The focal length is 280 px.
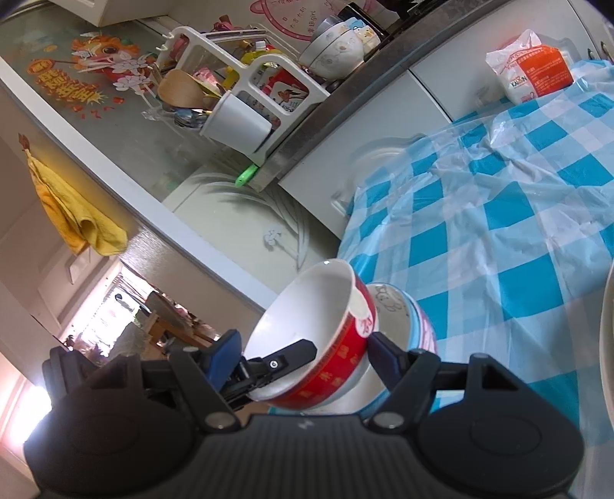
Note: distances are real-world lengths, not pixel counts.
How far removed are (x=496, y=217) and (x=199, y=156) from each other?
0.616 meters

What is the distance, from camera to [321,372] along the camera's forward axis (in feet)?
0.439

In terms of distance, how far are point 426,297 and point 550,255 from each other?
12.7 centimetres

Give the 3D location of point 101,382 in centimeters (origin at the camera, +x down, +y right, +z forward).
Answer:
(3.4, -6.0, 6.4)

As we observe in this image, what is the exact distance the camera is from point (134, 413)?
51 millimetres

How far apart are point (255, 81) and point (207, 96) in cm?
10.1

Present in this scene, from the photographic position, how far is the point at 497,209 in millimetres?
239

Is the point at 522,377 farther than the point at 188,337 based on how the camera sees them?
No

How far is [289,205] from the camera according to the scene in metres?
0.696

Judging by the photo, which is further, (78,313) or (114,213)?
(78,313)

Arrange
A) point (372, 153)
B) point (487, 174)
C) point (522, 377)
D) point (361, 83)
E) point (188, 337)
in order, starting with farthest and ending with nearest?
point (188, 337) → point (372, 153) → point (361, 83) → point (487, 174) → point (522, 377)

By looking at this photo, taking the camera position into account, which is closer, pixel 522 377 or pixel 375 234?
pixel 522 377

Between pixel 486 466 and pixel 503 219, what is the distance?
0.262 m

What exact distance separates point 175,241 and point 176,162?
0.748 feet

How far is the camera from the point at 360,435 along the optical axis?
0.051 meters

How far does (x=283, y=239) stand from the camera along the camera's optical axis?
2.246ft

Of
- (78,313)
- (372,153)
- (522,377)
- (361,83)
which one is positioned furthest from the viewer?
(78,313)

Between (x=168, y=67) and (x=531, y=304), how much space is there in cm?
74.3

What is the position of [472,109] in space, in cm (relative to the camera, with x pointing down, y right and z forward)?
(-27.4, 28.9, 37.4)

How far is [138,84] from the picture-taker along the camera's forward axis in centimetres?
54.2

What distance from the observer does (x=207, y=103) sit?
0.443 meters

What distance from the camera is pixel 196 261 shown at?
0.489m

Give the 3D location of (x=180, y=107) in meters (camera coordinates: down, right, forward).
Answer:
(-0.289, -0.222, 0.419)
